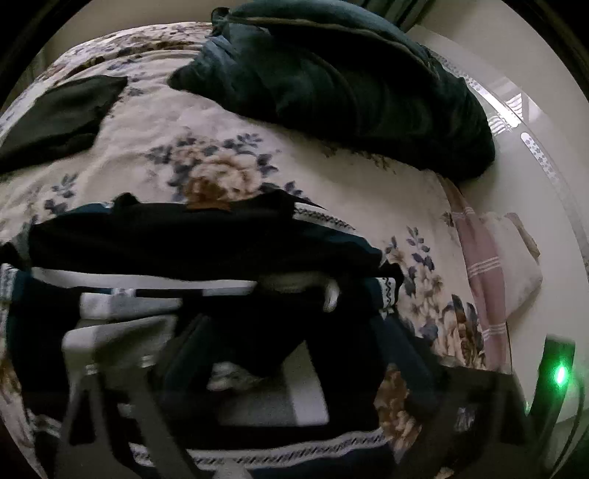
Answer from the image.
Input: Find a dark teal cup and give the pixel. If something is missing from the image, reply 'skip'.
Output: skip
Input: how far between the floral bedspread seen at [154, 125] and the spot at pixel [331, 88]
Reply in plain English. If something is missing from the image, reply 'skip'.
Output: 0.283m
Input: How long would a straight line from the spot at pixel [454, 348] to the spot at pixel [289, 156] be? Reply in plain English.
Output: Estimated: 0.426m.
